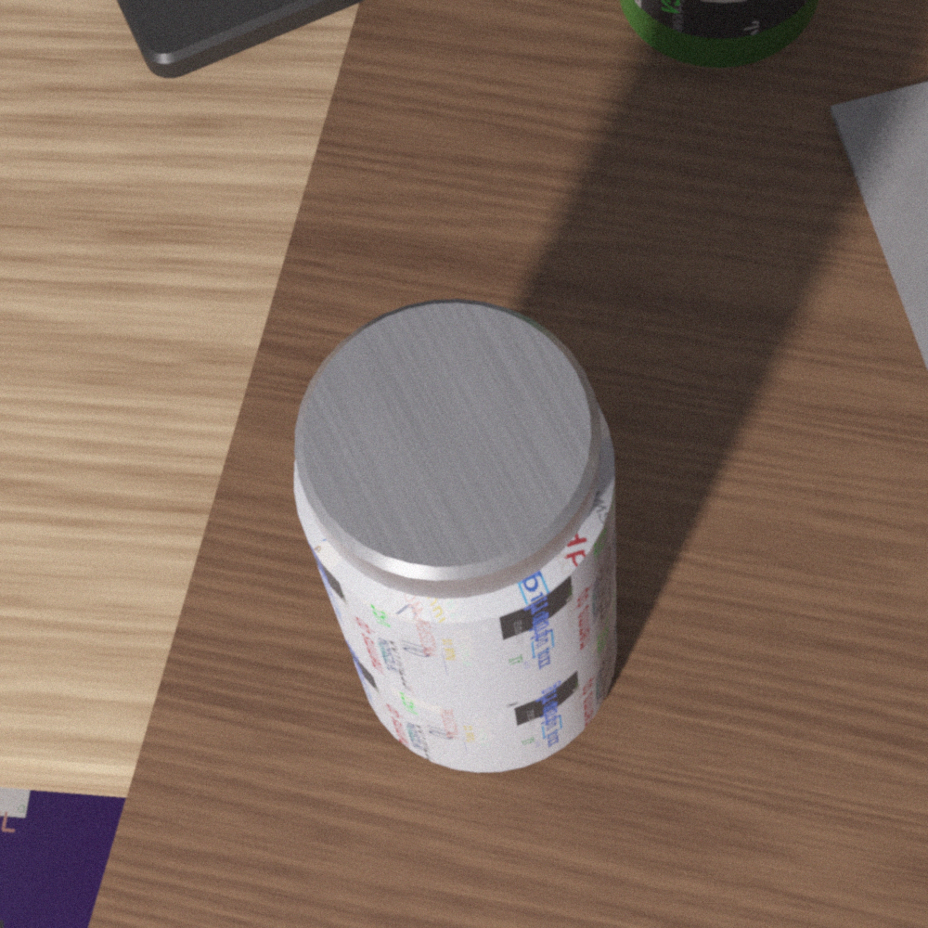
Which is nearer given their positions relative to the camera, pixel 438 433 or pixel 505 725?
pixel 438 433

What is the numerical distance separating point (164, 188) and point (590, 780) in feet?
0.712

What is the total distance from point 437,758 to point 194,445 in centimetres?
11.8

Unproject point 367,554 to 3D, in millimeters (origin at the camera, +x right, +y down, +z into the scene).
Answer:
(-19, 18, 421)

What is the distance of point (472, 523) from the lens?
1.380ft

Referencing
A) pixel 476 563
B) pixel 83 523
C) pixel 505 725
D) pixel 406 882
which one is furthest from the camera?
pixel 83 523

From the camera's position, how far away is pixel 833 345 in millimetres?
589

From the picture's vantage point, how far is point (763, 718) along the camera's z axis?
54.9cm

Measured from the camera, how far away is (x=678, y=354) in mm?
591

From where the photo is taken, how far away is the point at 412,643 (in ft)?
1.480

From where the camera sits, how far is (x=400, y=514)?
422 millimetres

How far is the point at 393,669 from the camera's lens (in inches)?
18.82

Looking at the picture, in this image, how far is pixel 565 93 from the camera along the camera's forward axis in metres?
0.627

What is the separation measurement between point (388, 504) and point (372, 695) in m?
0.114

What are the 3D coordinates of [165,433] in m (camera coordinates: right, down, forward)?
(-0.083, -0.008, 0.594)

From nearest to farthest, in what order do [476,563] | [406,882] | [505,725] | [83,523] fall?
[476,563], [505,725], [406,882], [83,523]

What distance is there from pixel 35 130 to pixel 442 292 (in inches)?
5.36

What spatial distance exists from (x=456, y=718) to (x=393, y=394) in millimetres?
100

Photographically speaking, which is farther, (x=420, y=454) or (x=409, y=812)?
(x=409, y=812)

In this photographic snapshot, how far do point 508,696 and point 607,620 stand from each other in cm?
3.2

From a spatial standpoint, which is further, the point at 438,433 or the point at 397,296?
the point at 397,296

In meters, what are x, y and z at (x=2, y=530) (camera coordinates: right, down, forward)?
(-0.127, 0.018, 0.586)

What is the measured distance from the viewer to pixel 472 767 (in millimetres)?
539
